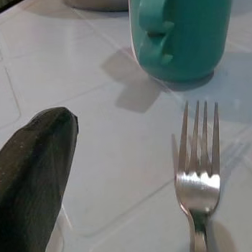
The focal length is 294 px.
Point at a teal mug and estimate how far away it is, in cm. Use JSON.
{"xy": [184, 11], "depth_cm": 18.5}
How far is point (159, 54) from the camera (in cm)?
19.0
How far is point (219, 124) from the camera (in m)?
0.199
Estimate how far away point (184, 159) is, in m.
0.173
